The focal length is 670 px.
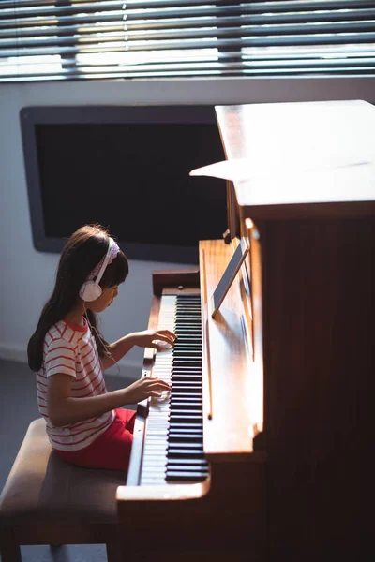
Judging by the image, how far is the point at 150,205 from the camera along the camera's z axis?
2.86 m

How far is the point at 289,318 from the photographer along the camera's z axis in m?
1.14

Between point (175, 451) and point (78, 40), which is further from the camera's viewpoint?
point (78, 40)

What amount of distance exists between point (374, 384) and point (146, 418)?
60cm

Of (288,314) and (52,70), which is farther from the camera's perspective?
(52,70)

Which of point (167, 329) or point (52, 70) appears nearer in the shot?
point (167, 329)

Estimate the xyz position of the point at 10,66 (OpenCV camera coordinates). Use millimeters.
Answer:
(-789, -956, 2971)

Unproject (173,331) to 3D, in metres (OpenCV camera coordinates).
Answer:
(-0.04, 0.15, 1.99)

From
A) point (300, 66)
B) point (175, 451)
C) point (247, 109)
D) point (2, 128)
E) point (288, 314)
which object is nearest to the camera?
point (288, 314)

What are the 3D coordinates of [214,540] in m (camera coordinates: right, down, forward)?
(0.05, 0.51, 1.31)

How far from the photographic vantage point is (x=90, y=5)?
2.74m

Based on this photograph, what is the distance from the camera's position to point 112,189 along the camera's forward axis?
288cm

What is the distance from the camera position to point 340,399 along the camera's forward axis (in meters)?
1.20

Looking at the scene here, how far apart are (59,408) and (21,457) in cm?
23

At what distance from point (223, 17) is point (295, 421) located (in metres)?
1.92

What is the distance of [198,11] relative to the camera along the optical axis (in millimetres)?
2639

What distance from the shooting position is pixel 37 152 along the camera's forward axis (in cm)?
296

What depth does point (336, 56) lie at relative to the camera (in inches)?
100

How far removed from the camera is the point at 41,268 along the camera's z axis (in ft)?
10.6

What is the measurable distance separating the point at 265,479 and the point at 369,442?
0.20 m

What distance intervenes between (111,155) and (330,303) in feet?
6.21

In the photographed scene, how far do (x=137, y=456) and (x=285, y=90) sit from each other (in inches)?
65.8

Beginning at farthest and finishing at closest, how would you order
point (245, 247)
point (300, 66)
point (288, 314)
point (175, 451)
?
1. point (300, 66)
2. point (245, 247)
3. point (175, 451)
4. point (288, 314)
